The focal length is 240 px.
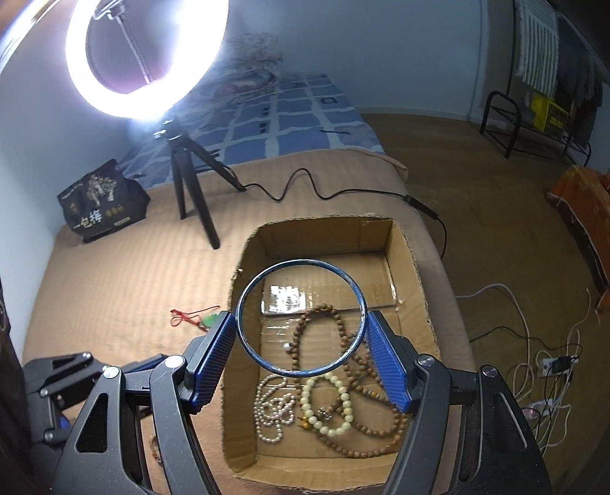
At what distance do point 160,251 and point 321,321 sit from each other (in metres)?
0.297

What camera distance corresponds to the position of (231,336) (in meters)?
0.110

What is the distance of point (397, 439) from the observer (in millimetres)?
153

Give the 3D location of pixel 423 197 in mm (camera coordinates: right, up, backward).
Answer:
(481, 216, -806)

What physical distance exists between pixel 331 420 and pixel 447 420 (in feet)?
0.582

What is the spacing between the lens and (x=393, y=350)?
3.22 inches

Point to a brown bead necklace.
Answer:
[339,324]

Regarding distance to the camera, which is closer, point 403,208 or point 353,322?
point 353,322

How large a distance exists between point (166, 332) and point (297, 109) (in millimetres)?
758

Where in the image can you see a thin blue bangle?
[267,362]

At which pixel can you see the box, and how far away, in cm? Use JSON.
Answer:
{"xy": [415, 282], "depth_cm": 20.1}

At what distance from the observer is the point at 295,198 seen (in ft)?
1.258

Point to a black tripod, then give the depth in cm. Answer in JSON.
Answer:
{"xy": [198, 198], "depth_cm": 31.2}

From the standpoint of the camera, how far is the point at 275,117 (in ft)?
2.194

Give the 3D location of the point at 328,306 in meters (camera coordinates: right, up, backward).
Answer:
(0.031, -0.057, -0.249)

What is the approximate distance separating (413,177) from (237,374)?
3.246 feet

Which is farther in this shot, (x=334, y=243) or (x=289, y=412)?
(x=334, y=243)

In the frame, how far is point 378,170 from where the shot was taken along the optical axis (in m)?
0.410

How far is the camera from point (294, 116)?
2.135 feet

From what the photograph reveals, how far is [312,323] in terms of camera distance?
248 millimetres

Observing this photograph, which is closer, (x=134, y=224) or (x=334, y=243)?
(x=334, y=243)

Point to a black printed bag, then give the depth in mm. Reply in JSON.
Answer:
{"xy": [101, 202], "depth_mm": 366}

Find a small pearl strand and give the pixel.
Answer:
(267, 415)
